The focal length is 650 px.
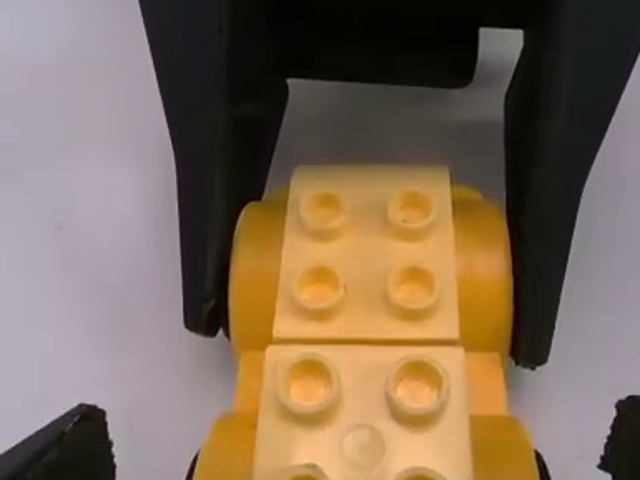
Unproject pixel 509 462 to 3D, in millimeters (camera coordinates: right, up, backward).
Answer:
(29, -34, -99)

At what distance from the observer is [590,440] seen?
5.24 inches

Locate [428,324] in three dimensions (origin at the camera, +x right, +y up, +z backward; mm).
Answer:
(18, -14, -108)

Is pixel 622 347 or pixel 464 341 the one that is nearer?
pixel 464 341

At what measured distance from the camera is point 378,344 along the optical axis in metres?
0.11

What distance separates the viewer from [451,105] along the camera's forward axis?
0.19 m

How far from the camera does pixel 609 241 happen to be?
15.8 cm

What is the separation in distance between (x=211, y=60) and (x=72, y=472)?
0.07m

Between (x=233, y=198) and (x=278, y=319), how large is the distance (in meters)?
0.03

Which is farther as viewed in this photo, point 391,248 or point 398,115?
point 398,115

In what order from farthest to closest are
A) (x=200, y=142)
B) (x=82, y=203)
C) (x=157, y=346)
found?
(x=82, y=203) → (x=157, y=346) → (x=200, y=142)

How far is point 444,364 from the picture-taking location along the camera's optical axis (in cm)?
10.4

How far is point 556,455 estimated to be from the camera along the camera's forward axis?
13.2 centimetres

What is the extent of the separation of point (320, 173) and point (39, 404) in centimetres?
8.2

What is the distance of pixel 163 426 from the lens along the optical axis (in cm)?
14.4

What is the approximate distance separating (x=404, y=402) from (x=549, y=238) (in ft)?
0.14

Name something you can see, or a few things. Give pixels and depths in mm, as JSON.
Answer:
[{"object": "yellow block car", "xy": [359, 444], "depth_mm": 98}]

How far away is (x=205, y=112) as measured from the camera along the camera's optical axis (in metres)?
0.12
